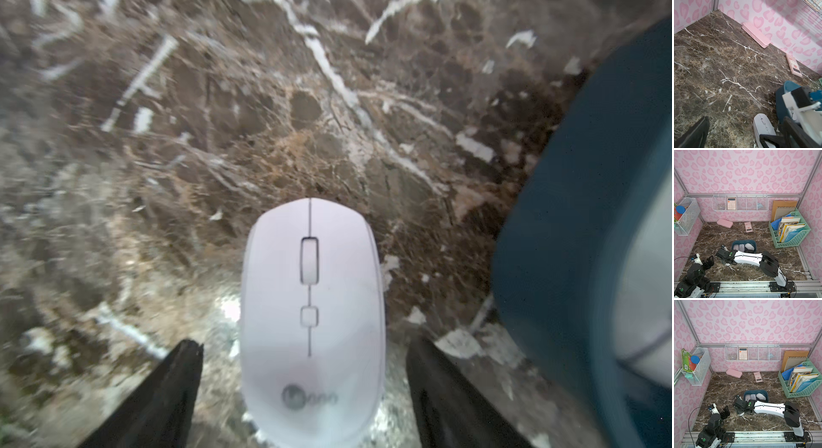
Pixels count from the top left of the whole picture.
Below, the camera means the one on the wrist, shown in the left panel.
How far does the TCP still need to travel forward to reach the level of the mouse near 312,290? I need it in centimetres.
1.8
